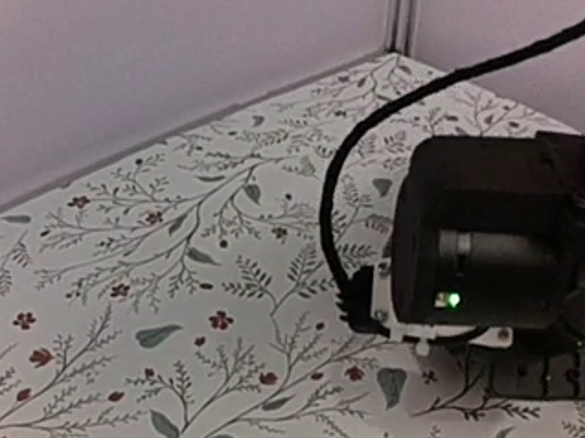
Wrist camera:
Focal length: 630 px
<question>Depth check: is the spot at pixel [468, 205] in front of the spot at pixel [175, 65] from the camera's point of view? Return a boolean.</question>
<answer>true</answer>
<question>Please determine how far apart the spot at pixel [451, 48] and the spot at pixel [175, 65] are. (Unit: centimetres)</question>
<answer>41</answer>
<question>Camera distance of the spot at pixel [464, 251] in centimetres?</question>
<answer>21</answer>
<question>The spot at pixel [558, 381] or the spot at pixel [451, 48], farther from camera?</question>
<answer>spot at pixel [451, 48]</answer>
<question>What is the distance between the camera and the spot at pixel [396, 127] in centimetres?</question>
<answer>66</answer>
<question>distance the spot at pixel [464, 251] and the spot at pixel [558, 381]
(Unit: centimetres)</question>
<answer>14</answer>
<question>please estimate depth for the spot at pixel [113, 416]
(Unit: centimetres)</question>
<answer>36</answer>
